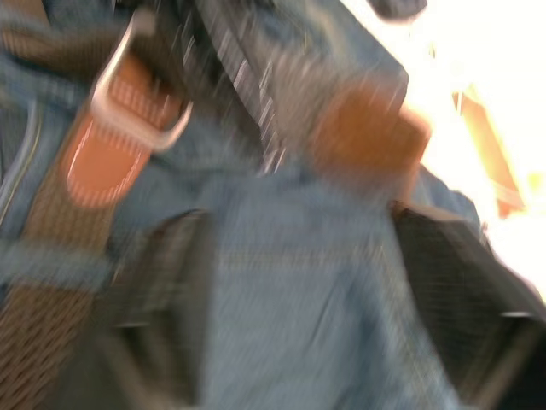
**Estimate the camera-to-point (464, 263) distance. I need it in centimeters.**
It's roughly 6.8 cm from the lens.

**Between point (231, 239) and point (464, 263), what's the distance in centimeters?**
15.3 cm or so.

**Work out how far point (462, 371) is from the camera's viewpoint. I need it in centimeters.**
Maybe 6.8 cm.

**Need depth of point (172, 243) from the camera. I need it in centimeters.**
Depth: 7.3 cm.

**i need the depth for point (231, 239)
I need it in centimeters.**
I'd say 20.6 cm.

